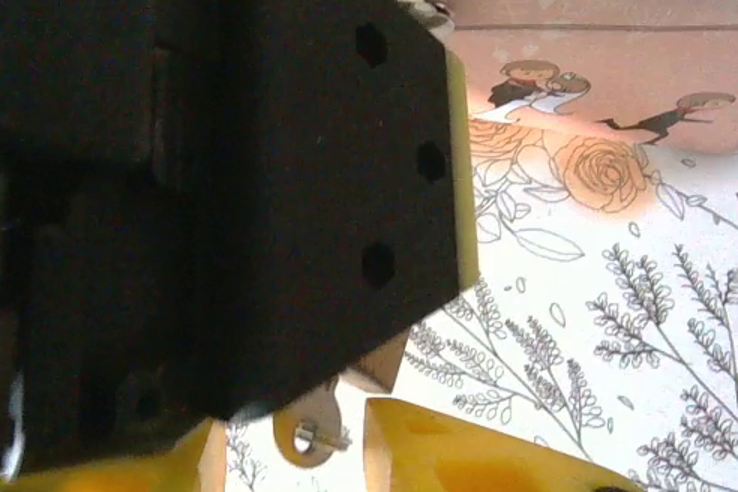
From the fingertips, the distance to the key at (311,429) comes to 0.4cm.
